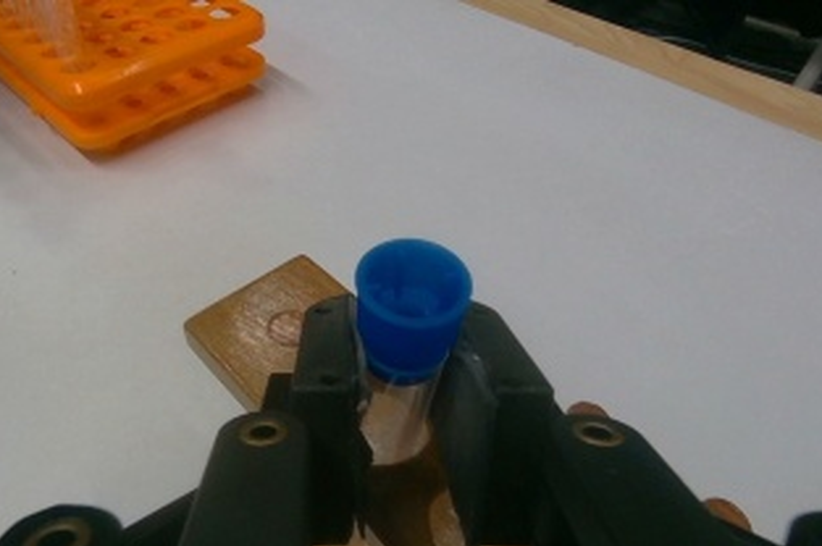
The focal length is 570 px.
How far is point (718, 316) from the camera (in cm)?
23.8
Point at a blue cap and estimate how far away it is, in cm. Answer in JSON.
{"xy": [413, 276], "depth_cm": 8.2}
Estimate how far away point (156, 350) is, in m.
0.230
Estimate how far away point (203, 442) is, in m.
0.204
